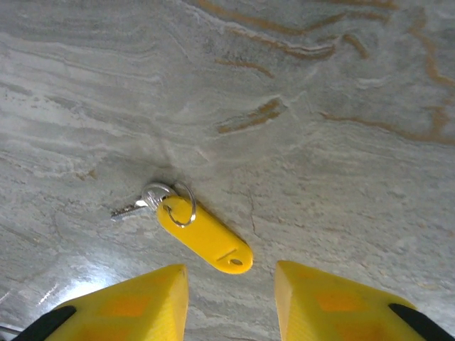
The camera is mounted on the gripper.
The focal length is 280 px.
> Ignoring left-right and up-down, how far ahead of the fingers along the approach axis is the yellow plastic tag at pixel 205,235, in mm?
Roughly 26 millimeters
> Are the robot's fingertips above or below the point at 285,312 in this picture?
Above
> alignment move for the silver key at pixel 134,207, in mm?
44 millimeters left; 3 millimeters up
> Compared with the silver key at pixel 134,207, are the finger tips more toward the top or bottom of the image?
Bottom
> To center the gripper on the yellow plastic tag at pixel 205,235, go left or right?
Left
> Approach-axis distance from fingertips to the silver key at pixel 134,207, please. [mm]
Roughly 38 millimeters
